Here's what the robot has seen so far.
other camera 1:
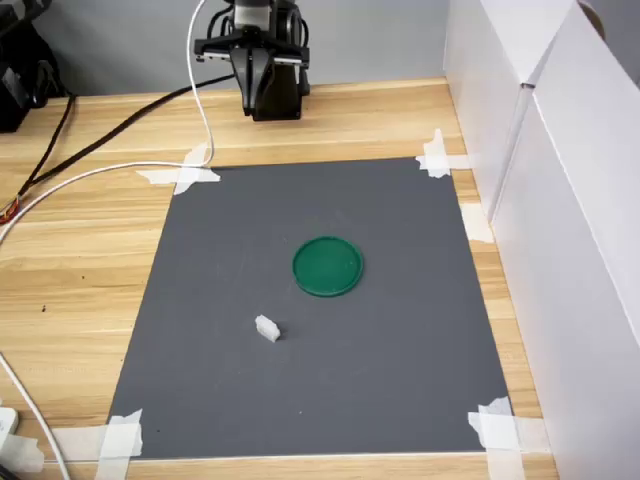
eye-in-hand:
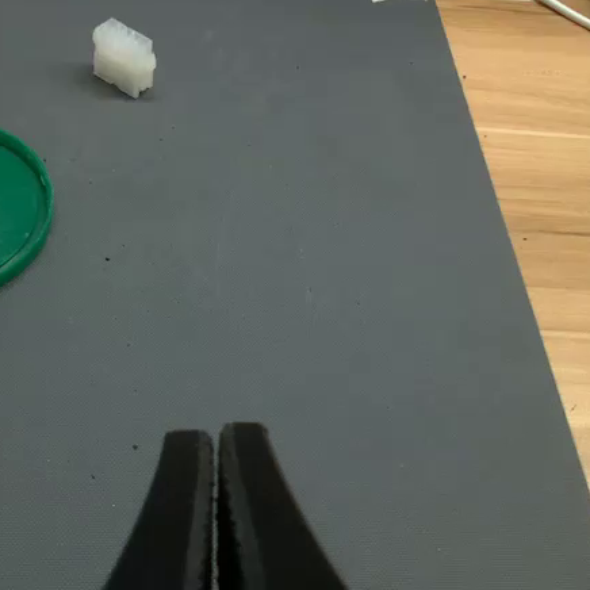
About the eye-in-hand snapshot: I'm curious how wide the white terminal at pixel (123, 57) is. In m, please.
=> 0.030m
